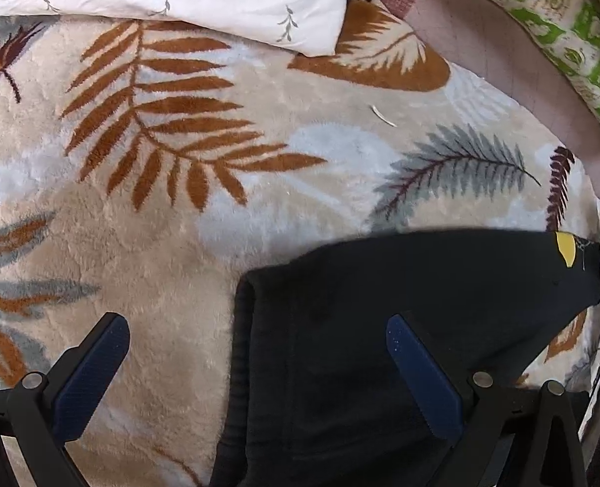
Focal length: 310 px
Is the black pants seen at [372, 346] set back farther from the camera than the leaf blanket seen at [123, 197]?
yep
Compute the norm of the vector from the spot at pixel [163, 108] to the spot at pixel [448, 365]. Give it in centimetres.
18.0
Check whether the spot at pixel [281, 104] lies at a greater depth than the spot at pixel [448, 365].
yep
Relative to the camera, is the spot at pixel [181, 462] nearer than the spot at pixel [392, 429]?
yep
